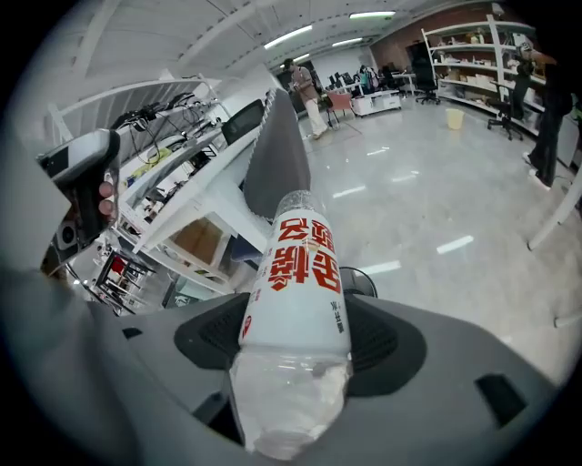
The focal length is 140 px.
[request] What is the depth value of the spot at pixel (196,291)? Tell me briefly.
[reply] It's about 0.93 meters away.
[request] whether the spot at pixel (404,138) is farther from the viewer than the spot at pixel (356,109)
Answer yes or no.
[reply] no
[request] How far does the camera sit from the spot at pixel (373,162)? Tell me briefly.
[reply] About 1.24 meters from the camera.
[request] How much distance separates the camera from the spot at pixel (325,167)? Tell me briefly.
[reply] Around 1.59 meters.
